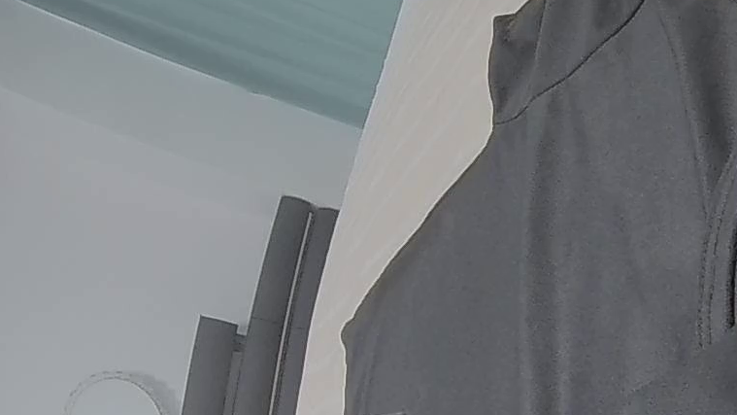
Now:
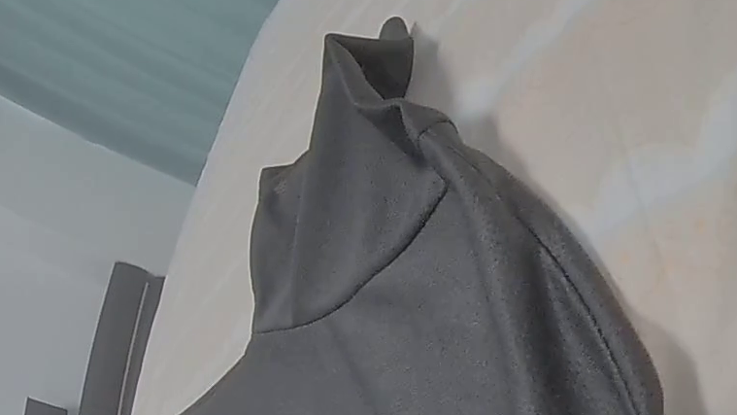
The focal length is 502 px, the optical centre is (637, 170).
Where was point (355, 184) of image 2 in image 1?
out of view
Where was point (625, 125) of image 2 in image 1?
out of view
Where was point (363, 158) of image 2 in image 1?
out of view
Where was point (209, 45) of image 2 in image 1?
out of view
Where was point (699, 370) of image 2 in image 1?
out of view
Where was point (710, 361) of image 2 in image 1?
out of view
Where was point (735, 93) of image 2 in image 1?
out of view
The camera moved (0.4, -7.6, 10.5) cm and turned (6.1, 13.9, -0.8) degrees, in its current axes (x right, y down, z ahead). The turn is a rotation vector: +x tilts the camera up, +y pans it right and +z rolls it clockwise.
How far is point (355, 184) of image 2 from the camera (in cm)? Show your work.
In image 1: out of view, so can't triangulate
Estimated depth ≈ 15.9 cm
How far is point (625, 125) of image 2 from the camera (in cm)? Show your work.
In image 1: out of view, so can't triangulate
Estimated depth ≈ 12.2 cm
